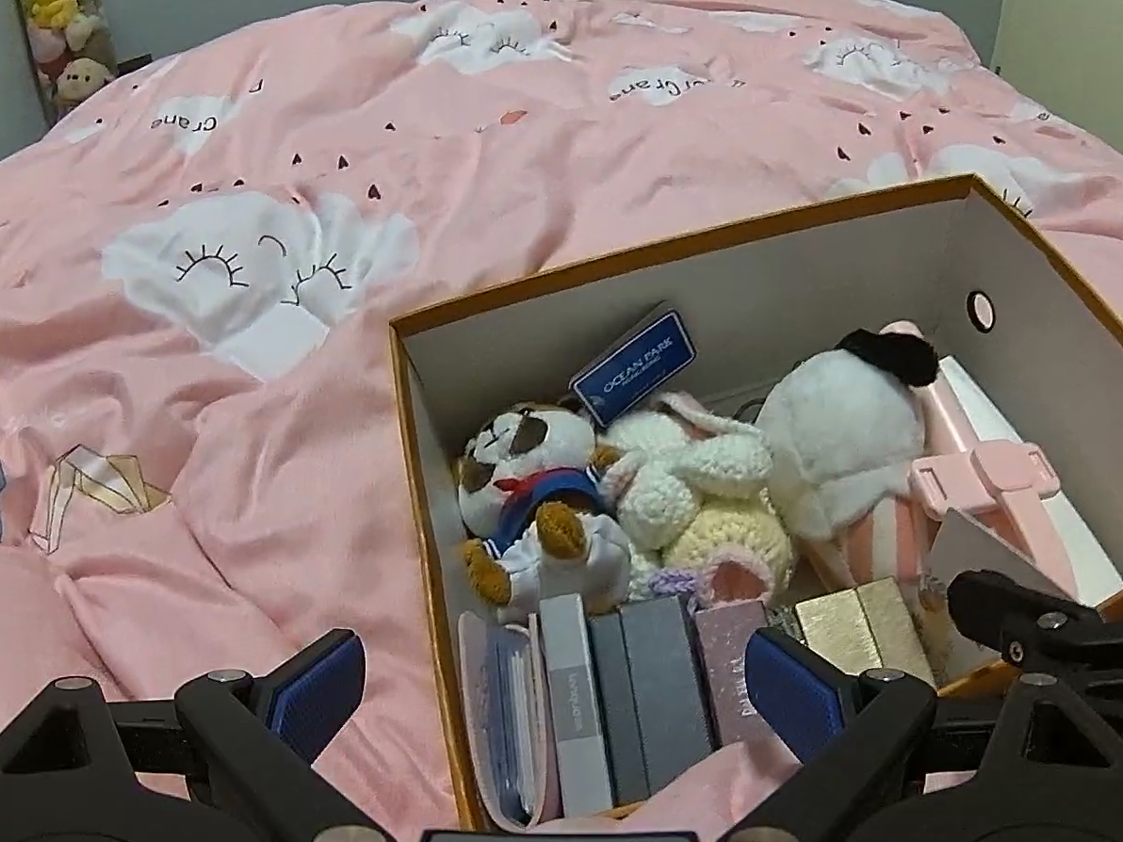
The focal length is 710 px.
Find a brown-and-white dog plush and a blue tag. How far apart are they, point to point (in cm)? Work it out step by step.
Brown-and-white dog plush: pixel (531, 470), depth ≈ 29.8 cm
Blue tag: pixel (657, 351), depth ≈ 33.0 cm
Offset across the image ≈ 8.1 cm
Depth offset = 33.0 - 29.8 = 3.2 cm
Total distance = √(offset across the image² + depth offset²) = √(8.1² + 3.2²) = 8.7 cm
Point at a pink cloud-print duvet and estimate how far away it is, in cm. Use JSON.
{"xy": [102, 428], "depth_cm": 35.0}
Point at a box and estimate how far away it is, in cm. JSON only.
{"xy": [767, 292], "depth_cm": 32.5}
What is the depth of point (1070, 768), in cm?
6.1
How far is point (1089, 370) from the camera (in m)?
0.253
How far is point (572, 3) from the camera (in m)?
0.898
